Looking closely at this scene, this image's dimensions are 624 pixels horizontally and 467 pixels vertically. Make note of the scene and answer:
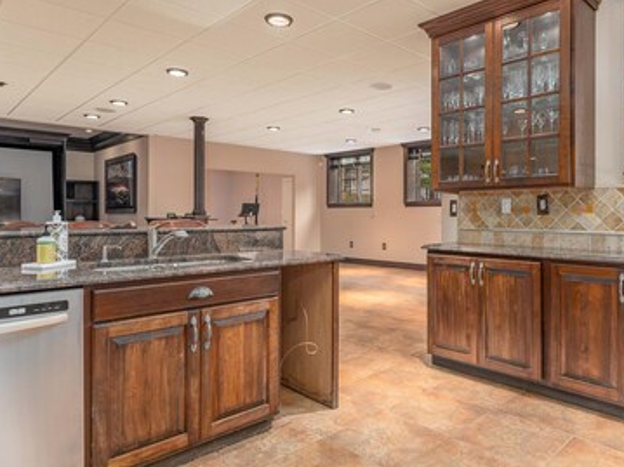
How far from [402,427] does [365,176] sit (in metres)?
7.83

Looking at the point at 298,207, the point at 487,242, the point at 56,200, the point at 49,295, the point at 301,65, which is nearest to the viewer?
the point at 49,295

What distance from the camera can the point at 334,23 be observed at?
3.36 metres

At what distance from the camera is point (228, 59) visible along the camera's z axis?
430 centimetres

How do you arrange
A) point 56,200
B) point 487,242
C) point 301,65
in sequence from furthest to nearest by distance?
point 56,200 → point 301,65 → point 487,242

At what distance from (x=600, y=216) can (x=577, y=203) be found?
171mm

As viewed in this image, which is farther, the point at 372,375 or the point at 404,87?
the point at 404,87

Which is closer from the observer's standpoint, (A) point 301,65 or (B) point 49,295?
(B) point 49,295

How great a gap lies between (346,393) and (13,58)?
164 inches

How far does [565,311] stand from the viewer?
261 cm

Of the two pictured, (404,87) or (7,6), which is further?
(404,87)

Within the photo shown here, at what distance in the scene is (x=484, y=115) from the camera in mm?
3057

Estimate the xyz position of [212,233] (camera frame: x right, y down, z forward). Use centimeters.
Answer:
(-61, -1, 303)

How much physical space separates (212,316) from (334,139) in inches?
267

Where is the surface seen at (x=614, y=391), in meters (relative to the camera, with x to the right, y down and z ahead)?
(1.69, 0.88, 2.42)

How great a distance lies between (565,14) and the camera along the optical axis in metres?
2.57

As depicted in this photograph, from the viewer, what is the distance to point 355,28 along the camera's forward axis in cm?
344

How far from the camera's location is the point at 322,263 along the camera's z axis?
2.72m

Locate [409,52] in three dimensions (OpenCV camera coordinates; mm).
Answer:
(870, -1594, 3929)

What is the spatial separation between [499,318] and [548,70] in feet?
5.32

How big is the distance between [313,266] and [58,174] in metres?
7.47

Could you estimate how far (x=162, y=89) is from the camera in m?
5.51

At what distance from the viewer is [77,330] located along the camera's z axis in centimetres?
191
